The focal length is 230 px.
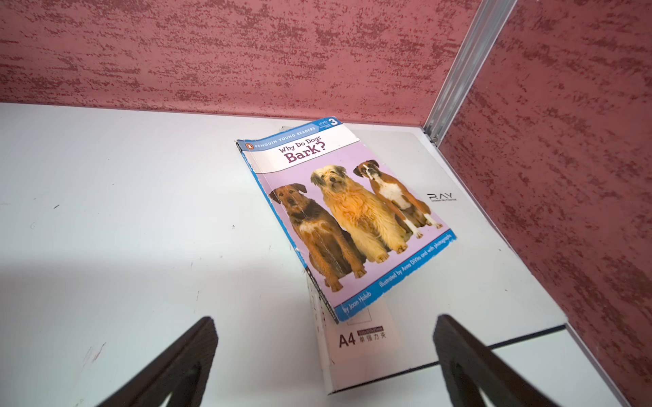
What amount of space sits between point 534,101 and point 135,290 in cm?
49.8

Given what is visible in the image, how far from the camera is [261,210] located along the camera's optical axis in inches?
10.35

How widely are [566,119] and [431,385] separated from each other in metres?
0.322

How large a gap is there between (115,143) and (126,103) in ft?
0.425

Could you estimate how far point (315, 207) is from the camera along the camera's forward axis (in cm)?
24.1

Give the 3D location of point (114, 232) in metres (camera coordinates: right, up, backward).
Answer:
(-0.201, -0.030, -0.221)

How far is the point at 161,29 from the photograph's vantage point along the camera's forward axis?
1.062 feet

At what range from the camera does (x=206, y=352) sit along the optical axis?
0.294 feet

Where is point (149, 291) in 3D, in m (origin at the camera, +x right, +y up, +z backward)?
(-0.144, -0.072, -0.191)

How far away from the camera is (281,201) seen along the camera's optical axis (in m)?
0.238

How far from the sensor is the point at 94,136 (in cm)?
30.6

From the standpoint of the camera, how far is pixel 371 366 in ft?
0.536

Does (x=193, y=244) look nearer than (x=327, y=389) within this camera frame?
No

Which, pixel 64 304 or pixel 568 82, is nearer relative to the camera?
pixel 64 304

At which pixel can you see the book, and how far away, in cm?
(346,218), 23.5 cm

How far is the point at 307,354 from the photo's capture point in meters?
0.176

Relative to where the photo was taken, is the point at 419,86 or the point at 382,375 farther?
the point at 419,86

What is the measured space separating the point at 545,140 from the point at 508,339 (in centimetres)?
24.6
